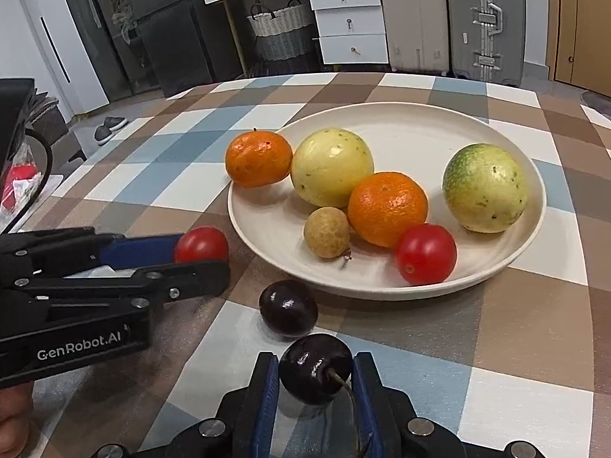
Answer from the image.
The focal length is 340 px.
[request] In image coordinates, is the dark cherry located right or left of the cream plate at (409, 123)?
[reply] left
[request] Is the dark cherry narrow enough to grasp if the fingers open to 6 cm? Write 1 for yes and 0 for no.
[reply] 1
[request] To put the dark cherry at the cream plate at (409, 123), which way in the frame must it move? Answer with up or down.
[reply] up
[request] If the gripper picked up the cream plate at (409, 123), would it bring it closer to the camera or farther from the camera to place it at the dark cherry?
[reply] closer
